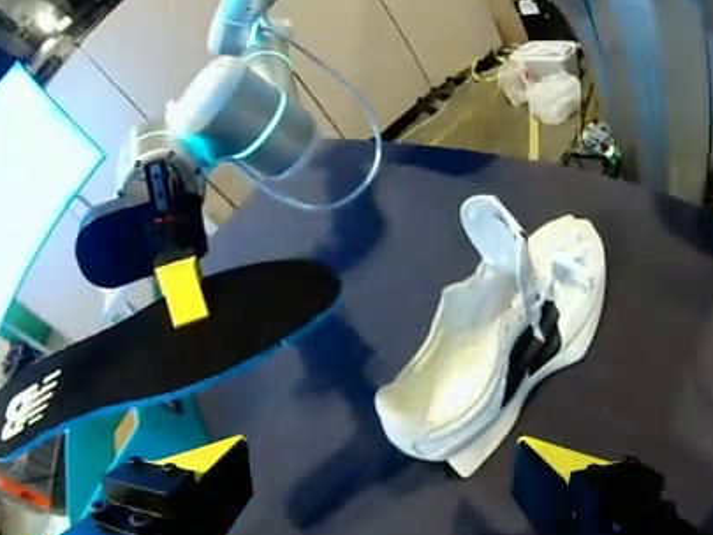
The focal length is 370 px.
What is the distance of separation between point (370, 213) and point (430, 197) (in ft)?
0.375

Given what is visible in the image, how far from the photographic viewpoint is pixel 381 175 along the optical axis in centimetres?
71.0

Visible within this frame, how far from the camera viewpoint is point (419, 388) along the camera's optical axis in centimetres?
29.7

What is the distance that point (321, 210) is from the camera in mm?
746

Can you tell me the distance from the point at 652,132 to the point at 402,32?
2182mm

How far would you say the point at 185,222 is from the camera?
262mm

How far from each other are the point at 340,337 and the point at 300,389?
0.296ft

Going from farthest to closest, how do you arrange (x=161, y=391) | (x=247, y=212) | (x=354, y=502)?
1. (x=247, y=212)
2. (x=354, y=502)
3. (x=161, y=391)

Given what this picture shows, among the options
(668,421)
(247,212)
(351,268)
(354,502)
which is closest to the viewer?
(668,421)

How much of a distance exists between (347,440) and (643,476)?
370mm

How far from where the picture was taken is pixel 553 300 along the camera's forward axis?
0.957ft

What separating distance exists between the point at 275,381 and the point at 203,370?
37.2 centimetres

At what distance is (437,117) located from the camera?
242.2 cm

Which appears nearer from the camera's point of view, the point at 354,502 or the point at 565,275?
the point at 565,275

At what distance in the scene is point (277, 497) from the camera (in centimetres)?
38.3

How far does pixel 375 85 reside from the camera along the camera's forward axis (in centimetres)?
231.9

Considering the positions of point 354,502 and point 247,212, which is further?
point 247,212

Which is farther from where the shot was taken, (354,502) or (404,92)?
(404,92)

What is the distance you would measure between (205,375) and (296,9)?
2.356 m

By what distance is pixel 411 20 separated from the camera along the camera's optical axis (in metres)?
2.175

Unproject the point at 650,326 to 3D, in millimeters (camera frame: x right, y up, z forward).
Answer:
(281, -50, 272)

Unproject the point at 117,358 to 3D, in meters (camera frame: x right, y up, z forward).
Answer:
(-0.131, -0.045, 0.167)

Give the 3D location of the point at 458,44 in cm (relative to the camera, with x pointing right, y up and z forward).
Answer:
(73.6, 172.6, 240.9)
